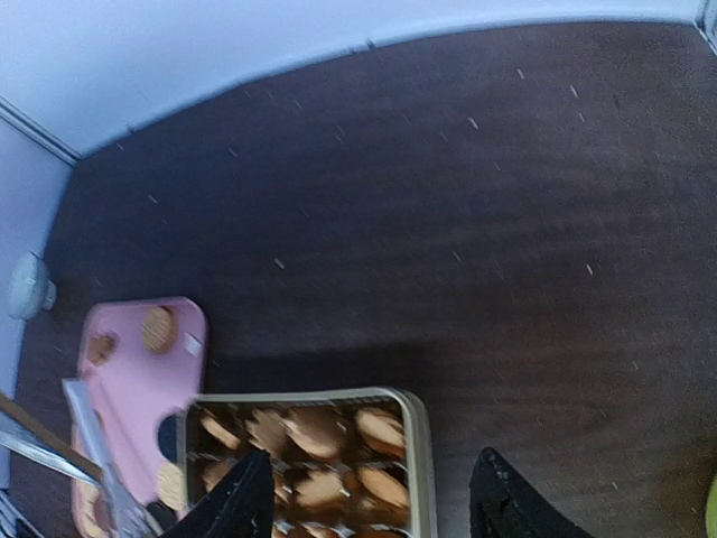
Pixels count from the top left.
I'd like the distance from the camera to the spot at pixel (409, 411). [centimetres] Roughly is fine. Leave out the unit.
21

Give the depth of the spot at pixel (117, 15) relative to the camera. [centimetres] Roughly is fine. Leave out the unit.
38

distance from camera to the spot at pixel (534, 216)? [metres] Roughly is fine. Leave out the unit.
0.28

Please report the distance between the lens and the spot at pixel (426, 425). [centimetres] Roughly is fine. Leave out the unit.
24

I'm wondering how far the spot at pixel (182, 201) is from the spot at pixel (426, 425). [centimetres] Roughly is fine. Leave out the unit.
36

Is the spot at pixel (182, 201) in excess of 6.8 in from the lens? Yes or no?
Yes.

